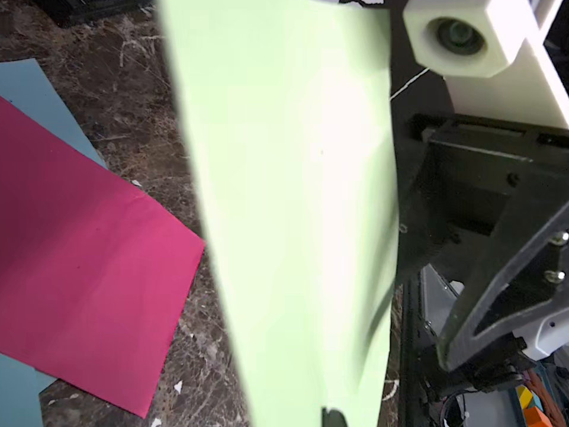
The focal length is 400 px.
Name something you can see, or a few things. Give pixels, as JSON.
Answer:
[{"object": "light green sheet", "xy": [290, 165]}]

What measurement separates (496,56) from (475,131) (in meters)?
0.044

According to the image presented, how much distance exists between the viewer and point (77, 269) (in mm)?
285

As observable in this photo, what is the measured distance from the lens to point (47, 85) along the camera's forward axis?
34.1cm

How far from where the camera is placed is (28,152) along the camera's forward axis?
0.986ft

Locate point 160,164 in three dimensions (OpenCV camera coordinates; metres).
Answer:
(-0.118, -0.045, 0.395)

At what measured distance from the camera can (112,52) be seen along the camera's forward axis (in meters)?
0.423

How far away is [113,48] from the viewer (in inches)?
16.92

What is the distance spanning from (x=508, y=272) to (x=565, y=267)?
33 millimetres

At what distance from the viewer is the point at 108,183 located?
33.5cm

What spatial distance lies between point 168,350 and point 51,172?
150 millimetres

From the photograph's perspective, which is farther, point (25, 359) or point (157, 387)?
point (157, 387)

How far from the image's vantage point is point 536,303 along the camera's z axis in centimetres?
14.6

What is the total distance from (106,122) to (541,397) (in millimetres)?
951

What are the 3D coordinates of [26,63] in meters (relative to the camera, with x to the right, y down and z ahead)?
(-0.208, -0.115, 0.338)

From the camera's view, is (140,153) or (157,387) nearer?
(157,387)

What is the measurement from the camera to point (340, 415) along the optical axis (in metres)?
0.089
